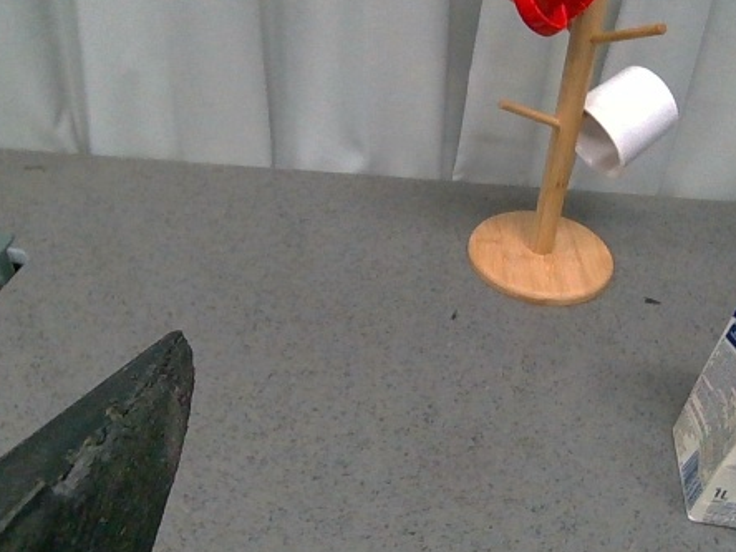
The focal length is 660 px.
estimated depth of the point at (388, 100) (mm) = 658
the point at (468, 340) z distance from camera (mm) = 512
lens-to-point at (539, 274) distance (mm) = 561
distance from camera to the point at (683, 295) (mm) = 563
the point at (292, 410) depth value (mm) = 453
depth to the point at (595, 408) (mm) = 460
the point at (665, 469) depth (from camera) (mm) = 421
